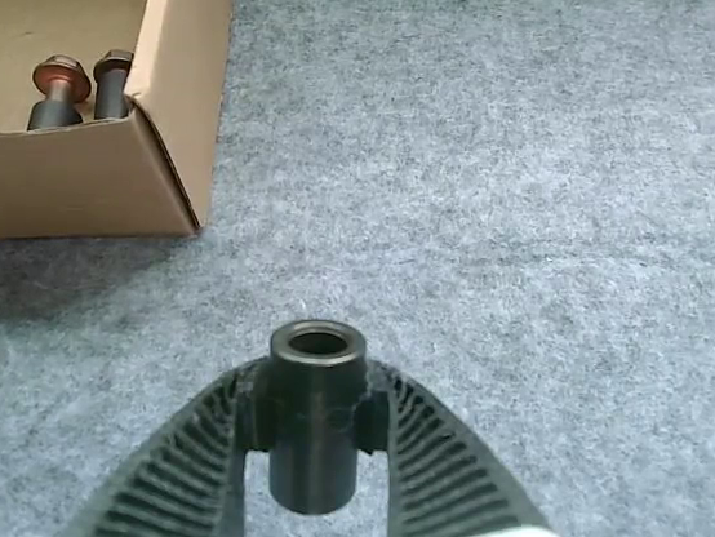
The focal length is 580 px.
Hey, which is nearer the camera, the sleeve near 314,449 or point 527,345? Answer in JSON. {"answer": "sleeve near 314,449"}
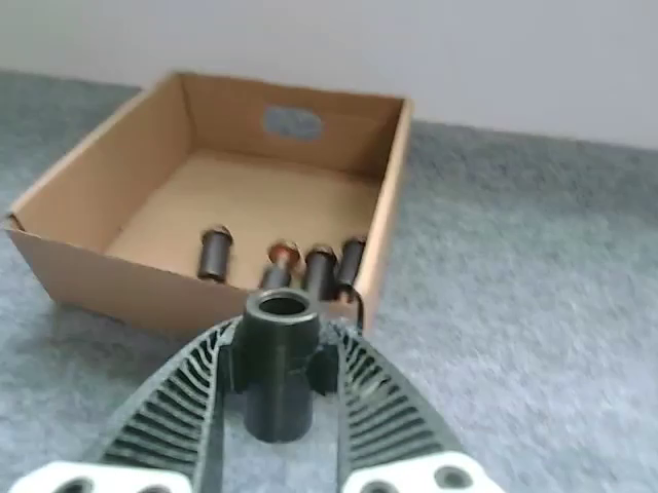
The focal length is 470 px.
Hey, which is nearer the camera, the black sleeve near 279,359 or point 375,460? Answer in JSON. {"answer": "point 375,460"}
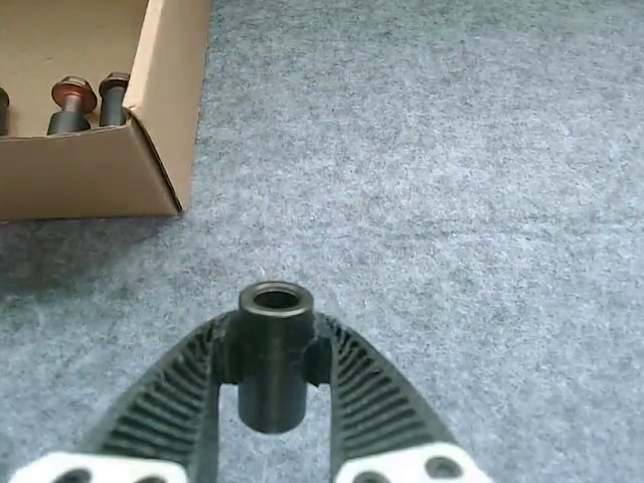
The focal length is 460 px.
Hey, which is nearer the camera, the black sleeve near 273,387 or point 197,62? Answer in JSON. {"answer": "black sleeve near 273,387"}
